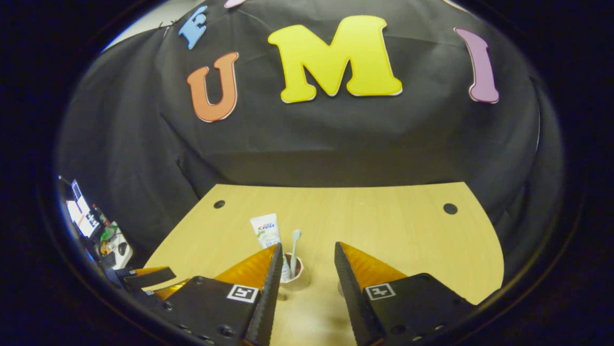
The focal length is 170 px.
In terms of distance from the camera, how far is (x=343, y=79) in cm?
42.5

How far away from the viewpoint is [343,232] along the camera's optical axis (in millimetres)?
441

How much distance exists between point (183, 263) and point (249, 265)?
0.508m

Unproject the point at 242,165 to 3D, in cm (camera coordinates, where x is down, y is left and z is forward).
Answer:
(-3.6, 28.0, 70.2)

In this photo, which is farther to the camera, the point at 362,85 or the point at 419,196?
the point at 419,196

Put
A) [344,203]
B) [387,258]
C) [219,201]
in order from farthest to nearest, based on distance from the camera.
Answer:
[219,201] > [344,203] > [387,258]

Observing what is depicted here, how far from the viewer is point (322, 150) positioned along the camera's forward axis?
56.0 centimetres

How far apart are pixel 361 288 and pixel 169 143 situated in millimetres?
1147

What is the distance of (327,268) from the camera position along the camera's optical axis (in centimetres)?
34.4

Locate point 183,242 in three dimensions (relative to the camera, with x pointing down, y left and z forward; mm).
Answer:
(285, 446, 449)

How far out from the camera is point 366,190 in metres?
0.589

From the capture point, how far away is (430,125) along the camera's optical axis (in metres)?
0.395

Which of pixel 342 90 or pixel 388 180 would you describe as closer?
pixel 342 90

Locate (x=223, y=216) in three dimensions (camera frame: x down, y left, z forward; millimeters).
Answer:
(185, 317, 573)

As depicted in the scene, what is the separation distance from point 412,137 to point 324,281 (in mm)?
504

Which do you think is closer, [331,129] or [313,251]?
[313,251]

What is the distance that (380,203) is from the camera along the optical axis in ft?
1.687

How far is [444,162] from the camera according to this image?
0.447 m

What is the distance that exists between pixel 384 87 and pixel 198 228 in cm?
81.7

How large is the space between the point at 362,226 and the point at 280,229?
0.241 m

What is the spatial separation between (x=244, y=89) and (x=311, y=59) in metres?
0.283

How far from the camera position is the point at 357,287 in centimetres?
7.3

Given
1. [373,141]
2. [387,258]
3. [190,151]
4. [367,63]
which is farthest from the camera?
[190,151]
